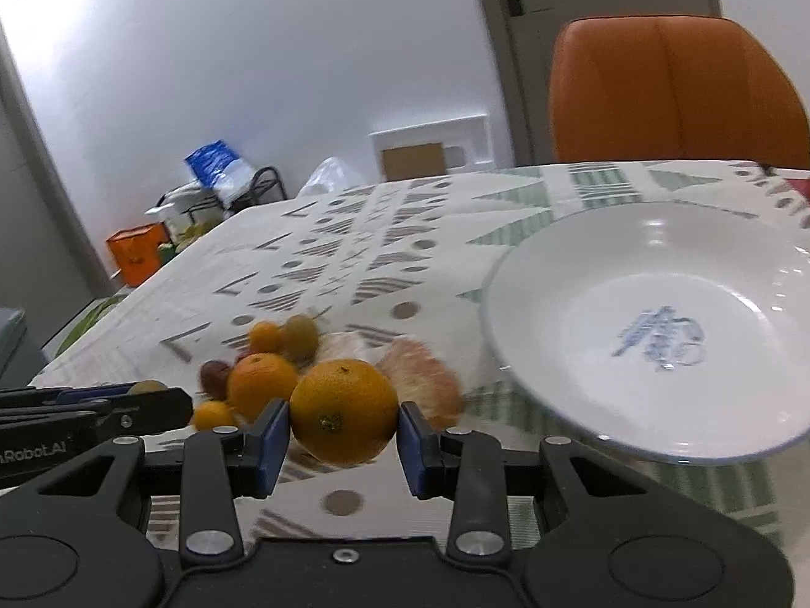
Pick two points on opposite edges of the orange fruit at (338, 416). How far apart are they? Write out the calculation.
Physical size ~ 3.1 cm
Edge pixels: (310, 451), (377, 371)
Apparent size = sqrt((377 - 310)**2 + (451 - 371)**2) = 104 px
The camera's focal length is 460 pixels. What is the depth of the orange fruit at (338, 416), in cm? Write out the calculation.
Depth = focal length * physical size / apparent size = 460 * 3.1 / 104 = 13.7 cm
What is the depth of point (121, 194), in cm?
236.8
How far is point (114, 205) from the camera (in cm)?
243.5
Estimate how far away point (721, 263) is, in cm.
21.0
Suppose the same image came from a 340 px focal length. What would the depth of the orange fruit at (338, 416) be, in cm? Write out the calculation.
Depth = focal length * physical size / apparent size = 340 * 3.1 / 104 = 10.1 cm
